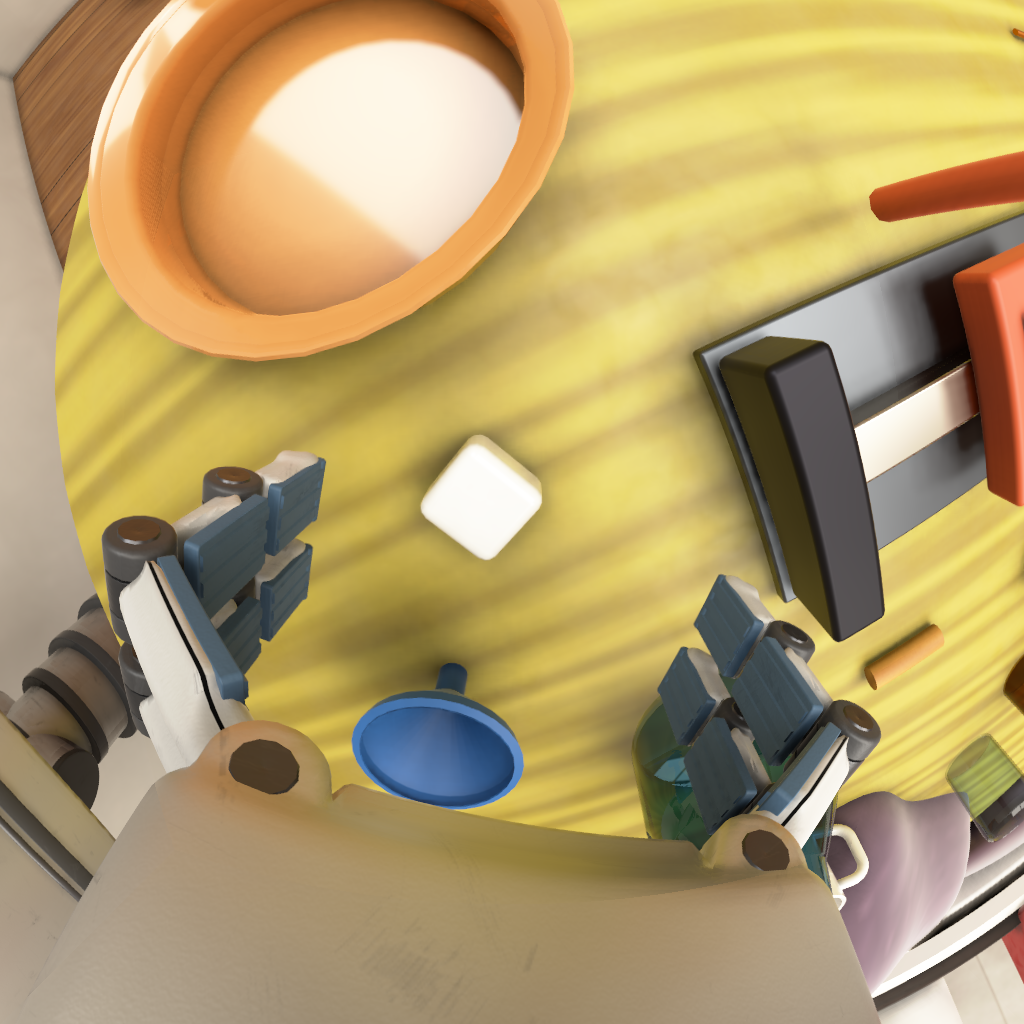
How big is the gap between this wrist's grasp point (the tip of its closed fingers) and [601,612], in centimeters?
11.7

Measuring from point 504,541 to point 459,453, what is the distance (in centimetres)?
4.1

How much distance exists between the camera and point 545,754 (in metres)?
0.29

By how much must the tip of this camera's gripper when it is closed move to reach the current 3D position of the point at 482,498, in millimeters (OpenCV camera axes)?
(-11, -28, 53)

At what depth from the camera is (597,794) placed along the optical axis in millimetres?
305

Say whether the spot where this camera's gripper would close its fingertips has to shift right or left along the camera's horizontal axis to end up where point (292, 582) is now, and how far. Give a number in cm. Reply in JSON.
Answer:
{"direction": "left", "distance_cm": 6.1}

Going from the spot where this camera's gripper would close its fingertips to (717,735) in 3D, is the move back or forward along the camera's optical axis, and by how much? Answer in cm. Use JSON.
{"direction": "back", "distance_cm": 3.1}

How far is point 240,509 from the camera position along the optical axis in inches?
3.67

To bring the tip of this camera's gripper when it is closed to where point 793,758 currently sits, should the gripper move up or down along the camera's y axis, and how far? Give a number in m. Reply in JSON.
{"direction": "down", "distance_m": 0.033}

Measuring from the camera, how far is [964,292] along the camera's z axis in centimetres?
14.4

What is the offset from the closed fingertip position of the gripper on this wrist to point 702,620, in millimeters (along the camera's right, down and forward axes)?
(60, 11, -3)

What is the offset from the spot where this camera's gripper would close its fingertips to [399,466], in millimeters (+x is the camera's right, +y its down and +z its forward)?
(-51, -44, 79)

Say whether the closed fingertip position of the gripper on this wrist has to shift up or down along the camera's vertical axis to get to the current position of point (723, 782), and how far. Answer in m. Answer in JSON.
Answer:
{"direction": "down", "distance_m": 0.046}

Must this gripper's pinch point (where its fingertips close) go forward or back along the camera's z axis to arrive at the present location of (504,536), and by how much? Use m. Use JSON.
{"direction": "forward", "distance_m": 0.060}

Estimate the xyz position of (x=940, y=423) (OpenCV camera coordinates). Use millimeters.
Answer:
(208, -43, 177)

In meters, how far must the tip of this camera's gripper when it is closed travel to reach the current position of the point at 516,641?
0.12

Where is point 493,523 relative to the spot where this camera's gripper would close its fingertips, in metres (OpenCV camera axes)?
(-0.006, -0.018, 0.057)

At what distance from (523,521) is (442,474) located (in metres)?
0.04

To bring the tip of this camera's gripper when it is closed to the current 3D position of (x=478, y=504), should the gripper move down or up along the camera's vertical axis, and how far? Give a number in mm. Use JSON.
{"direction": "up", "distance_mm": 26}

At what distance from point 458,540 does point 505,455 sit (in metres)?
0.04
